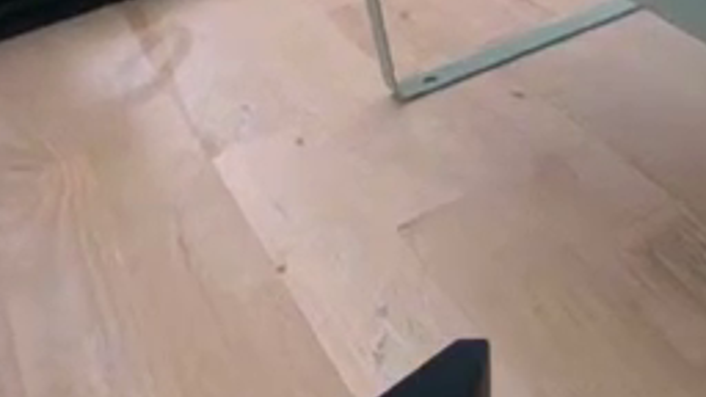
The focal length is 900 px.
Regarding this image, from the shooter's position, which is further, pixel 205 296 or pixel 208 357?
pixel 205 296

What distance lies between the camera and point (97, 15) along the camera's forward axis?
0.570m

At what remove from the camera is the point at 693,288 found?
0.940 feet

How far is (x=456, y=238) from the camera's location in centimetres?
33.7

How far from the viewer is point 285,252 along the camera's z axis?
354mm

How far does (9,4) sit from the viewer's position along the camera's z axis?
568 millimetres

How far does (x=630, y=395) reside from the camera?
260 mm

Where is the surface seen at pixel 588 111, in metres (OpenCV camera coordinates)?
(0.103, -0.038, 0.382)

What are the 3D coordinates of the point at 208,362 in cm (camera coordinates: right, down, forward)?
(-4.7, 5.6, 31.7)

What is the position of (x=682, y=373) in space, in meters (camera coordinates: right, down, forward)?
(0.101, 0.054, 0.261)

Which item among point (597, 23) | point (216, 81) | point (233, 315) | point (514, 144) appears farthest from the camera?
point (216, 81)

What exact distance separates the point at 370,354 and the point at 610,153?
0.133 metres

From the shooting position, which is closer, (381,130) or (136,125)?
(381,130)

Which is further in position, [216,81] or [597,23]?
[216,81]

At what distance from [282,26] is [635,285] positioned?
28.3cm

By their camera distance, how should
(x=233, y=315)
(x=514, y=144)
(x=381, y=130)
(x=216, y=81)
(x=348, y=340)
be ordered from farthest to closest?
(x=216, y=81)
(x=381, y=130)
(x=514, y=144)
(x=233, y=315)
(x=348, y=340)

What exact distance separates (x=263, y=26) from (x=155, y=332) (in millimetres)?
231

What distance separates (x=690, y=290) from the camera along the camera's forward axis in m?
0.286

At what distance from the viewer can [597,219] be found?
326 millimetres

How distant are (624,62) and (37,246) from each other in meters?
0.266

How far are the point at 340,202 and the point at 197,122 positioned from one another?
0.353 feet

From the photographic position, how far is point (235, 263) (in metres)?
0.356

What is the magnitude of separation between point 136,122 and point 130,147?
0.022 meters
